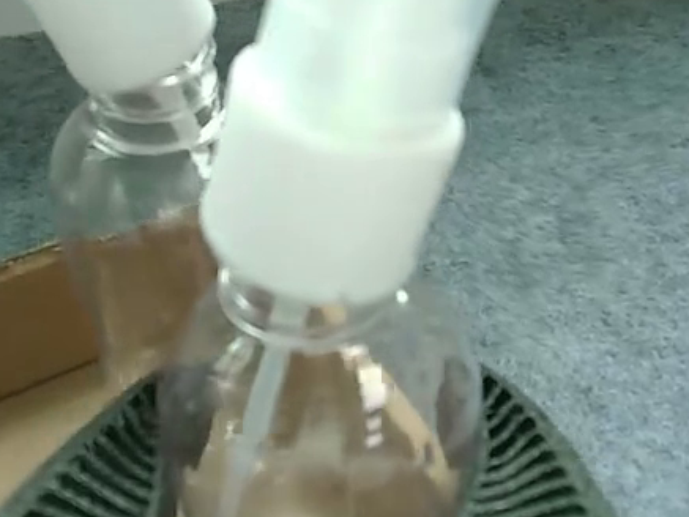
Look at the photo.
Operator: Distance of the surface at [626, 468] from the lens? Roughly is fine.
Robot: 0.18 m
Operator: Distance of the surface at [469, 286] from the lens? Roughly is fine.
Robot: 0.22 m
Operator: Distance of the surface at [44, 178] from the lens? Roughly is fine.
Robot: 0.25 m
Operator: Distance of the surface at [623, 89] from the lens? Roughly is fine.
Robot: 0.31 m
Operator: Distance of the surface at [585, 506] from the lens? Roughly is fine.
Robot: 0.09 m
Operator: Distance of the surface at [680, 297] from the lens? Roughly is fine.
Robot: 0.22 m
